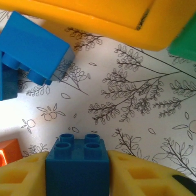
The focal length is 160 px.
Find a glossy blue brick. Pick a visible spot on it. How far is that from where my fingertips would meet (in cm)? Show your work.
Where the fingertips would meet: at (78, 158), depth ≈ 9.3 cm
Glossy blue brick: at (78, 169), depth ≈ 7.7 cm
Forward = object depth − fingertip depth = 7.7 − 9.3 = -1.6 cm
Right of the fingertips ≈ 0.0 cm
Down from the fingertips ≈ -0.1 cm
Total distance = √(forward² + right² + down²) = √((-1.6)² + 0.0² + (-0.1)²) = 1.6 cm
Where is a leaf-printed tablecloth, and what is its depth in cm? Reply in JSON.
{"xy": [140, 102], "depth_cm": 10.3}
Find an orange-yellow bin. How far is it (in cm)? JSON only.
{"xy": [107, 20], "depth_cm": 6.8}
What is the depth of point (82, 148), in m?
0.091
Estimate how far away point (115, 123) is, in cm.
10.5
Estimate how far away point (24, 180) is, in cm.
6.1
